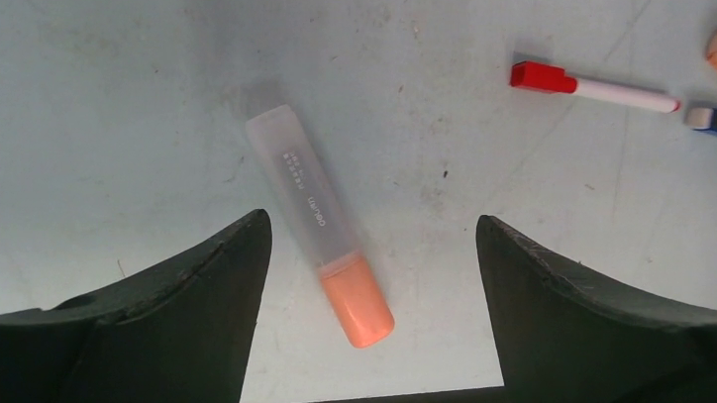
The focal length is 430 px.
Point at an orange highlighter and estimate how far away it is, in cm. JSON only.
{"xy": [313, 215], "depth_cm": 19.0}
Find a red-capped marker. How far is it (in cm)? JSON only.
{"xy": [535, 76], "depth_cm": 21.3}
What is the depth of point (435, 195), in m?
0.219
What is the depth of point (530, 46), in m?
0.225
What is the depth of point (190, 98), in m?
0.189
